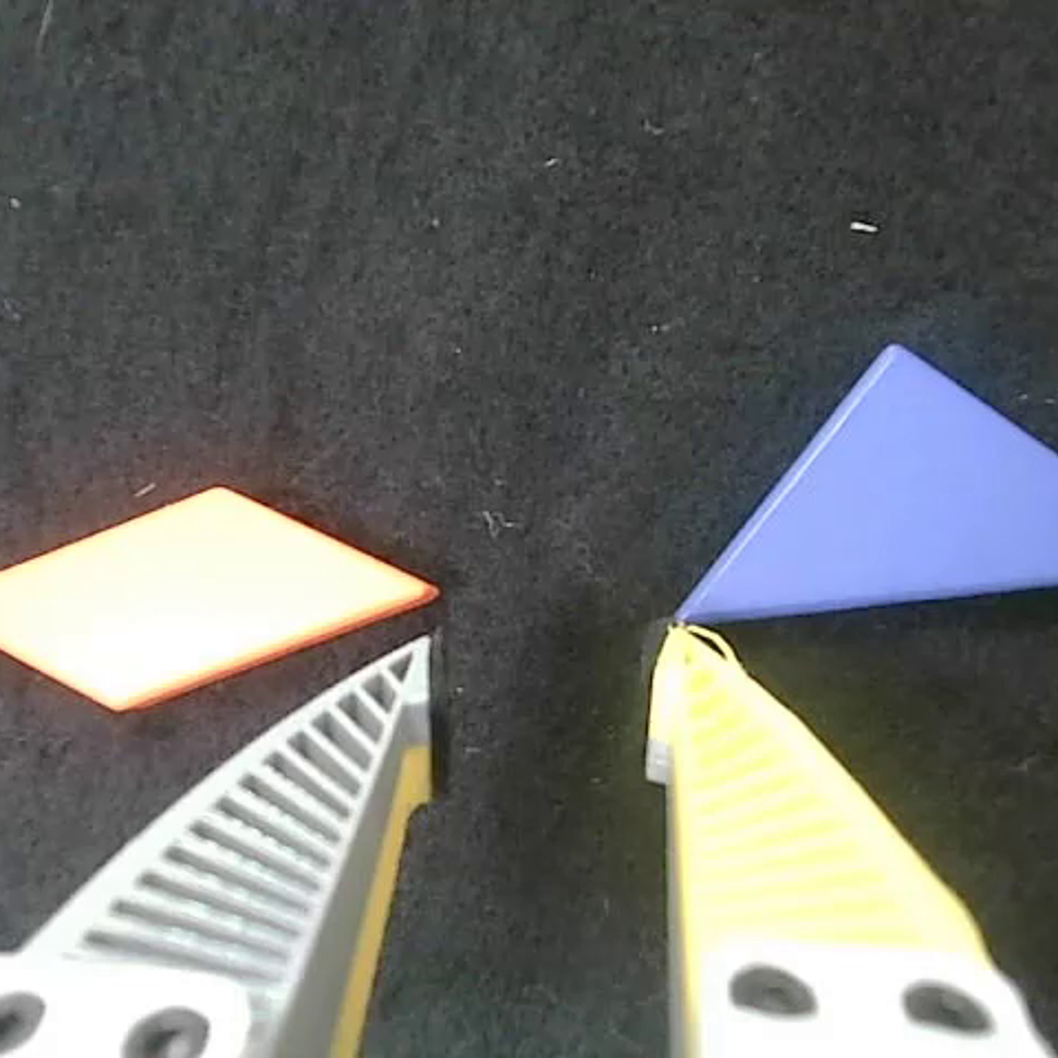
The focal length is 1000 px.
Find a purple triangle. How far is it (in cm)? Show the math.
Location: (924, 508)
Opposite edges: (916, 355), (942, 599)
Size in the image = √((942 − 916)² + (599 − 355)²) = 245 px
Physical size ≈ 3.2 cm
Depth = focal length × physical size / size in the image = 1000 × 3.2 / 245 = 13.1 cm
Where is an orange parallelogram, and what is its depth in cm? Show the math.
Location: (179, 598)
Opposite edges: (151, 513), (212, 680)
Size in the image = √((212 − 151)² + (680 − 513)²) = 178 px
Physical size ≈ 2.9 cm
Depth = focal length × physical size / size in the image = 1000 × 2.9 / 178 = 16.3 cm
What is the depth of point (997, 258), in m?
0.143
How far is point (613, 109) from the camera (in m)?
0.154
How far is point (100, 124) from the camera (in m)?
0.171
